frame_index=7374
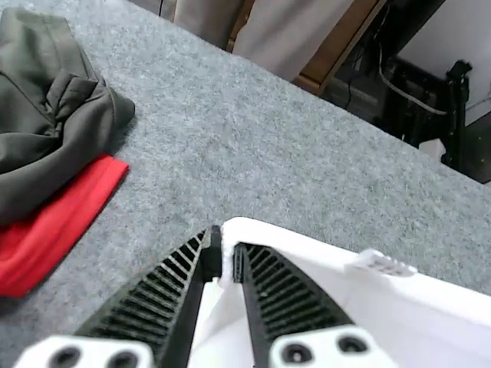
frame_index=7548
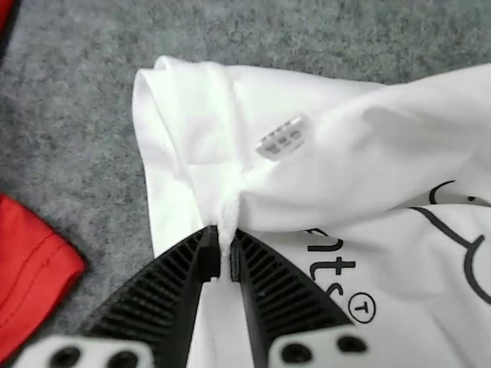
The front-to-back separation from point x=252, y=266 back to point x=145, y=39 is four centimetres.
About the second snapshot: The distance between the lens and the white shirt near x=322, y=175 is thirteen centimetres.
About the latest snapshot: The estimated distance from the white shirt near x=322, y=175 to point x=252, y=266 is four centimetres.
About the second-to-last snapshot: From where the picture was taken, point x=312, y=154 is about thirty-three centimetres away.
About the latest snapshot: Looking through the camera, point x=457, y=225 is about fourteen centimetres away.
